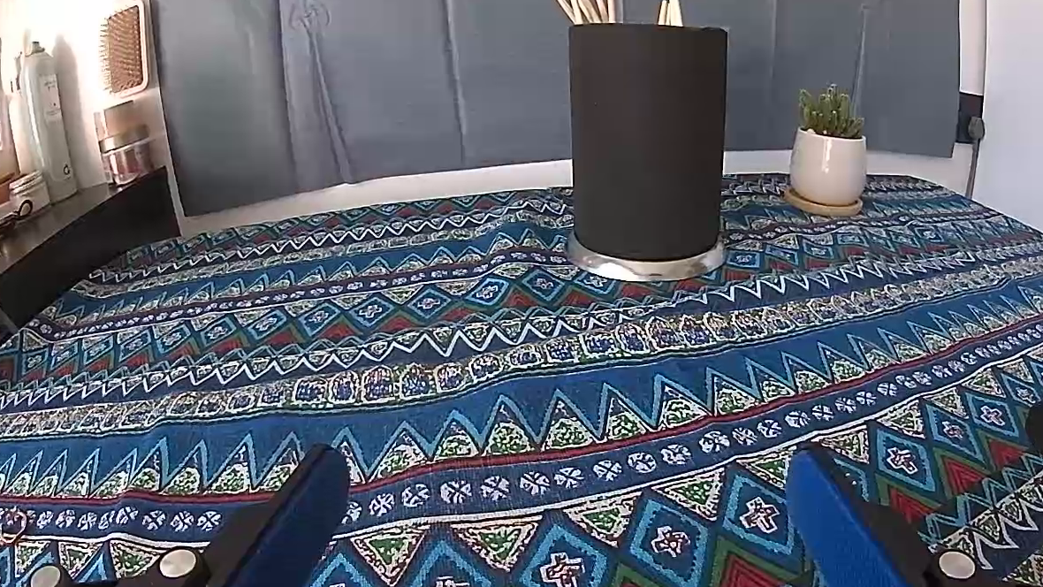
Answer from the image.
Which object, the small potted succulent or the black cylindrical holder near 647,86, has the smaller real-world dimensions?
small potted succulent
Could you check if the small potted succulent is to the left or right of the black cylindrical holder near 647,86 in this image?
right
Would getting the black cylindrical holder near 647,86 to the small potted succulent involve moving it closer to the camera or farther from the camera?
farther
